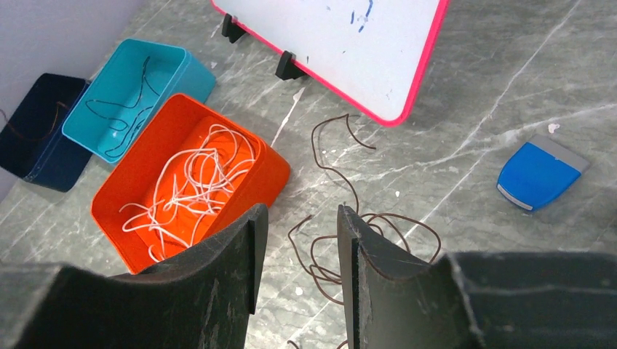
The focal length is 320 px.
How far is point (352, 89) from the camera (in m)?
0.31
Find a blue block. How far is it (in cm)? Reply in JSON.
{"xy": [540, 171], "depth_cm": 23.9}
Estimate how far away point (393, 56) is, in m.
0.26
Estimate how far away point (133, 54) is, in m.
0.52
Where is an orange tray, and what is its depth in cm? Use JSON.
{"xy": [262, 178], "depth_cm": 31.6}
